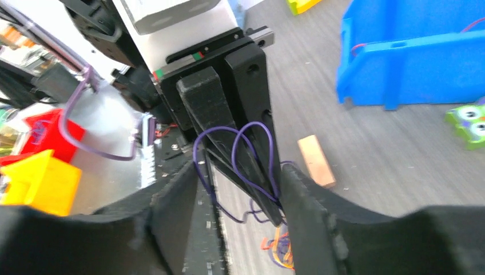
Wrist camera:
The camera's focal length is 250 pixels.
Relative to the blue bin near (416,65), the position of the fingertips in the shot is lower.
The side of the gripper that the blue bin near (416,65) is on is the right.
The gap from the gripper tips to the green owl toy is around 29.0 centimeters.
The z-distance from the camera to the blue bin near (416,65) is 26.8 centimeters.
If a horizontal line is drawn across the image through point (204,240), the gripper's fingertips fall above it.
